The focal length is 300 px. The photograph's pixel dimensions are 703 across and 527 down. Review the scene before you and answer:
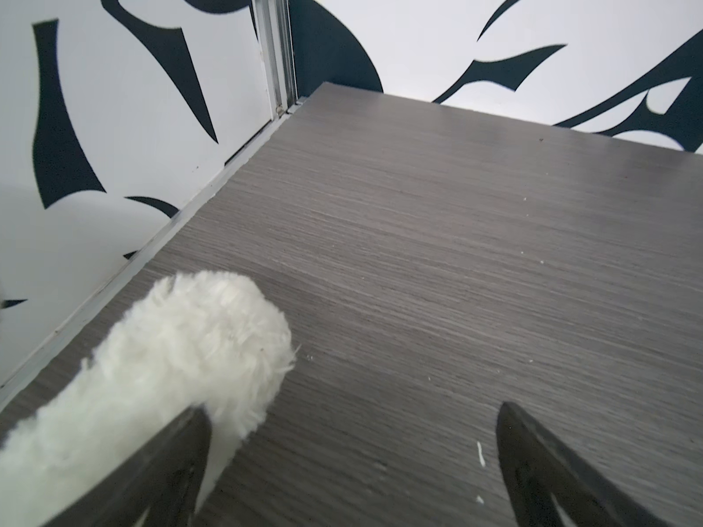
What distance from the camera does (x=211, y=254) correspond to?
0.224 metres

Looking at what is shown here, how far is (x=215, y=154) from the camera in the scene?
365mm

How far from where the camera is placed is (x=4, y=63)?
0.179 meters

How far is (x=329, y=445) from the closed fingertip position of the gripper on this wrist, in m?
0.066

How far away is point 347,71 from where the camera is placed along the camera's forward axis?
0.403 meters

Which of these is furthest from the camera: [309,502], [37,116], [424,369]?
[37,116]

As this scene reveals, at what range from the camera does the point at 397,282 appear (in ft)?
0.708

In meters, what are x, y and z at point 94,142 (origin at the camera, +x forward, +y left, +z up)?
(0.241, 0.216, 0.096)

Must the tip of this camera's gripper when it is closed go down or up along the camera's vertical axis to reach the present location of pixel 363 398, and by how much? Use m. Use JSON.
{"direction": "down", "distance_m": 0.023}

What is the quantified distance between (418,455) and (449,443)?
0.68 inches

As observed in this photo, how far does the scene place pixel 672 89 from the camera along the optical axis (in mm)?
328

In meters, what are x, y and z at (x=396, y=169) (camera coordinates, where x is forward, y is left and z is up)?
(0.306, -0.047, 0.092)

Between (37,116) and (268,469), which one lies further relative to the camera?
(37,116)

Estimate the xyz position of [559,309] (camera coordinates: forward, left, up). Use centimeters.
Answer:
(20.8, -14.4, -3.0)

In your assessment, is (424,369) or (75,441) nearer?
(75,441)

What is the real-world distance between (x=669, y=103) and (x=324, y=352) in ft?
1.532

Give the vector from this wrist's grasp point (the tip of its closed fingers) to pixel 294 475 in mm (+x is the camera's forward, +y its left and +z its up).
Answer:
(45, 26, -47)

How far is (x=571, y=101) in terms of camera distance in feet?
1.181

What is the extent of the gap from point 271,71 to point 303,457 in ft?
1.429

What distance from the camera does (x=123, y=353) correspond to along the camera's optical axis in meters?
0.093

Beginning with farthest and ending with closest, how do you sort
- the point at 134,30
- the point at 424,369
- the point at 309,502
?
the point at 134,30 → the point at 424,369 → the point at 309,502

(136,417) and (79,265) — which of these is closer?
(136,417)

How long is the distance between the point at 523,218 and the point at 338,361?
0.678ft

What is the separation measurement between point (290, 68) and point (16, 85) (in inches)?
11.90

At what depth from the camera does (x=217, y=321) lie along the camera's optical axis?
103 millimetres

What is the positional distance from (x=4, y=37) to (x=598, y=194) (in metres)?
0.482

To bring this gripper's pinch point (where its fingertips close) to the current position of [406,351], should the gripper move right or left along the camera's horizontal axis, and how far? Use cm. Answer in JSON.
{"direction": "right", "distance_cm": 3.5}
